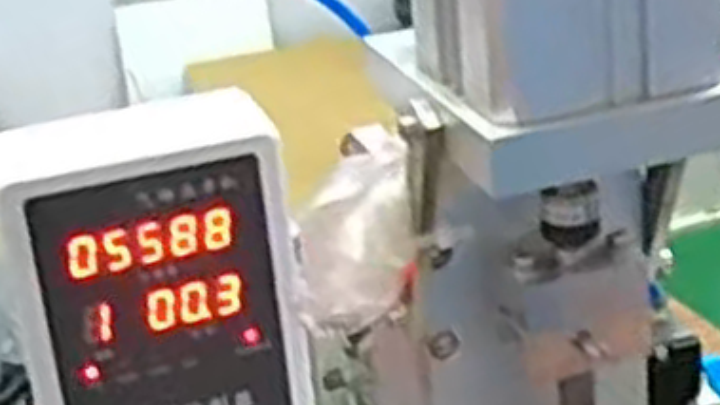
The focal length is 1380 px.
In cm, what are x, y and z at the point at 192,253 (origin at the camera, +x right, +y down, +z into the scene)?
(-6.4, 2.0, 52.6)

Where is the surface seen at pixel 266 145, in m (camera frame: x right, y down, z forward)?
(-0.035, -0.022, 0.519)

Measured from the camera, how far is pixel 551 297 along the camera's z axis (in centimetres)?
38.0

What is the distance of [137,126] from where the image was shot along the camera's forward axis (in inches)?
20.81

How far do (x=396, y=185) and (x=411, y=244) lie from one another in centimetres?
1.7

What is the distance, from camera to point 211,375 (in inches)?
21.34

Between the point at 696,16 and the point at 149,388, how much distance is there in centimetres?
28.1

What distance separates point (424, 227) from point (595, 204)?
47 millimetres

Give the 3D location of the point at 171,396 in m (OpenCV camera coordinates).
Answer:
(-0.074, 0.076, 0.539)

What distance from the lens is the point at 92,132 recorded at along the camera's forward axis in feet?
1.724

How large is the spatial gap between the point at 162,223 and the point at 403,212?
168 mm

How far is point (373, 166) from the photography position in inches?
14.84

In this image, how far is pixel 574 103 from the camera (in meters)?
0.330

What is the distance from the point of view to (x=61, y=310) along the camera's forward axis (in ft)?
1.699

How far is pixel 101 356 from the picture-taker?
526 millimetres

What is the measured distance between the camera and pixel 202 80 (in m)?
1.054
